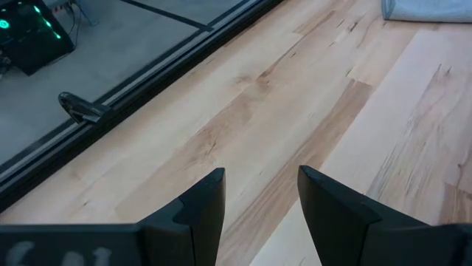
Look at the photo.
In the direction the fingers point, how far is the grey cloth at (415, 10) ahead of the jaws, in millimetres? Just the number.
292

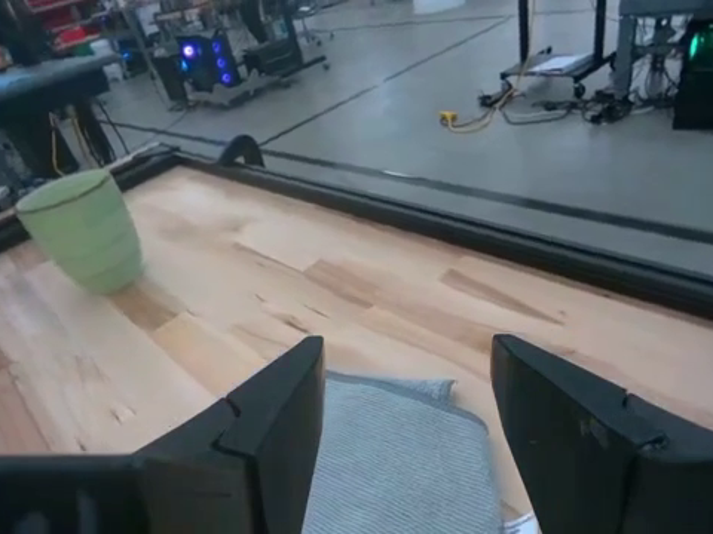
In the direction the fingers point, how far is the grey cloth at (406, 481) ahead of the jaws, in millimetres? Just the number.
91

